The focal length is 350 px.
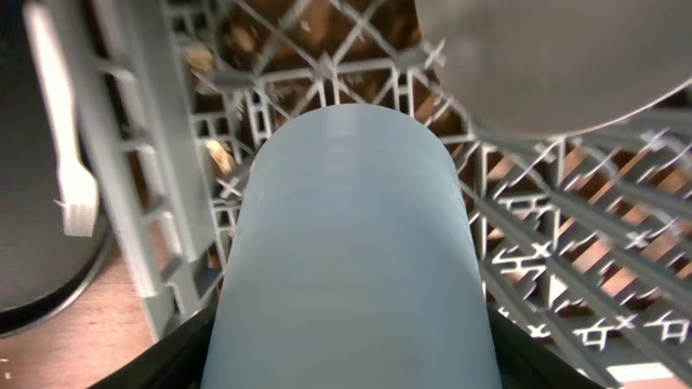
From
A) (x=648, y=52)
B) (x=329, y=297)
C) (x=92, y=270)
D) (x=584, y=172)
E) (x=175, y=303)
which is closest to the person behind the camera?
(x=329, y=297)

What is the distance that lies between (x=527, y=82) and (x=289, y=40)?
0.486 feet

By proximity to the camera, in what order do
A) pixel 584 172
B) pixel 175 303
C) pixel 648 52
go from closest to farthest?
pixel 648 52
pixel 175 303
pixel 584 172

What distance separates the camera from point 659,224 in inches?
10.55

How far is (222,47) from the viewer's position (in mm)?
235

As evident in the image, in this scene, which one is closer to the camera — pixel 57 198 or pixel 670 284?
pixel 670 284

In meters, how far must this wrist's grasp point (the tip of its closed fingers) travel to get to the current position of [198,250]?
0.173

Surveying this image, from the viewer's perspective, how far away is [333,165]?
0.079 m

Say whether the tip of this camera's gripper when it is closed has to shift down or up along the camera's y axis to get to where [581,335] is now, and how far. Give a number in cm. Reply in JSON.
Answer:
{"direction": "down", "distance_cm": 8.5}

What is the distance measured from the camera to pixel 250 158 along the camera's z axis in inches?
9.50

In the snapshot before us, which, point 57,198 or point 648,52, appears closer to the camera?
point 648,52

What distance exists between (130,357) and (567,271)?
38.0 cm

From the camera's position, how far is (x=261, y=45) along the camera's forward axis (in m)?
0.239

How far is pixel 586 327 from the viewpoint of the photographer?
0.293 meters

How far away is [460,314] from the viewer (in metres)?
0.068

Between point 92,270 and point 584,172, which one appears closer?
point 584,172

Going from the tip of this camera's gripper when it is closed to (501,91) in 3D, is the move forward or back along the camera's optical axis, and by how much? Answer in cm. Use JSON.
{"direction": "forward", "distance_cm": 7.7}

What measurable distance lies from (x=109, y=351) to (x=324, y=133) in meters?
0.353

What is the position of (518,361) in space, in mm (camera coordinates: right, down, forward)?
(33, 32, 66)

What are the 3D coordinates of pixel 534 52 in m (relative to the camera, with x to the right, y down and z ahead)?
(0.088, -0.065, 0.160)

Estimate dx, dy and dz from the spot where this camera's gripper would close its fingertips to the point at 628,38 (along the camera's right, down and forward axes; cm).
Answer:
(9.6, -8.7, 2.2)

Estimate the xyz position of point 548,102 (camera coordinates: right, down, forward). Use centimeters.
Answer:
(8.5, -3.8, 14.5)

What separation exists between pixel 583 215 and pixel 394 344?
0.745 feet

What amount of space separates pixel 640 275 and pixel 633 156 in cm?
8.8

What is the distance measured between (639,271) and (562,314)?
7.0cm

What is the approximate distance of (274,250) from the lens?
0.236 feet

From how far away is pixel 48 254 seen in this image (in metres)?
0.285
